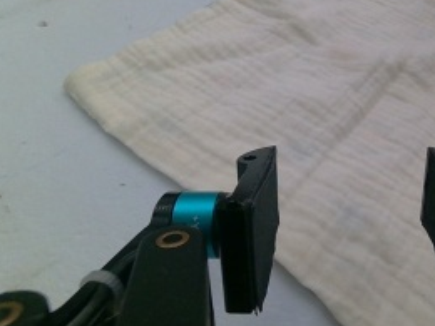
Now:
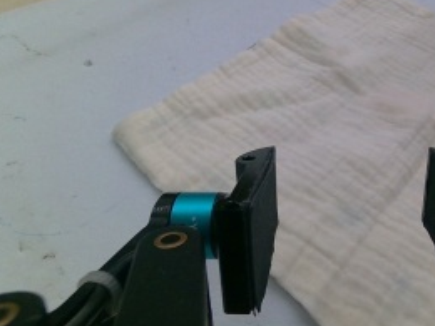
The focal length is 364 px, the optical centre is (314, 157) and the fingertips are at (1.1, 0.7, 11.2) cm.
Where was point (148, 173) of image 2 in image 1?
[98, 118]
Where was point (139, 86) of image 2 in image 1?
[93, 42]
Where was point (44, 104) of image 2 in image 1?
out of view
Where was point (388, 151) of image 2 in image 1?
[340, 92]
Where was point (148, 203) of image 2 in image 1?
[97, 145]
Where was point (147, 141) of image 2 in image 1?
[99, 90]
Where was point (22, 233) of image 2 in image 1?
out of view
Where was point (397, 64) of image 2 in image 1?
[354, 17]
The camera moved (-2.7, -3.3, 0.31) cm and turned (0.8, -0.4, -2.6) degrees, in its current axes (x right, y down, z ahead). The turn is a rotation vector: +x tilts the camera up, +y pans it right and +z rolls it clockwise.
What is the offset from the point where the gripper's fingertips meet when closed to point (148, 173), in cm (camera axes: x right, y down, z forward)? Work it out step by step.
In image 1: (98, 118)
Lens distortion: small
Corrected for the turn = (98, 118) rotated by (-0.8, 0.4, 2.6) degrees = (104, 114)
Shift in y = 114 - 173 = -59 px
Pixels from centre = 114 - 157 = -43 px
Depth = (focal length * move down - pixels from centre * move ahead) / shift = (364 * (-3.3) - (-43) * 0.31) / (-59) = (-1201.2 - (-13.33)) / (-59) = -1187.87 / (-59) = 20.1 cm
Right of the camera = (x - centre x) * depth / focal length = (148 - 314) * 20.1 / 364 = -9.2 cm
Down from the camera = (y - centre y) * depth / focal length = (173 - 157) * 20.1 / 364 = 0.9 cm
Offset = (right, down, depth) - fingertips = (-9.2, 0.9, 20.1) - (1.1, 0.7, 11.2) = (-10.3, 0.2, 8.9) cm
Between the fingers? no
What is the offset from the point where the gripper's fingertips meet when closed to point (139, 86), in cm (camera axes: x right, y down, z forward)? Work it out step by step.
In image 1: (93, 42)
Lens distortion: small
Corrected for the turn = (93, 42) rotated by (-0.8, 0.4, 2.6) degrees = (103, 38)
Shift in y = 38 - 86 = -48 px
Pixels from centre = 38 - 157 = -119 px
Depth = (focal length * move down - pixels from centre * move ahead) / shift = (364 * (-3.3) - (-119) * 0.31) / (-48) = (-1201.2 - (-36.89)) / (-48) = -1164.31 / (-48) = 24.3 cm
Right of the camera = (x - centre x) * depth / focal length = (139 - 314) * 24.3 / 364 = -11.7 cm
Down from the camera = (y - centre y) * depth / focal length = (86 - 157) * 24.3 / 364 = -4.7 cm
Offset = (right, down, depth) - fingertips = (-11.7, -4.7, 24.3) - (1.1, 0.7, 11.2) = (-12.8, -5.4, 13.1) cm
Between the fingers? no
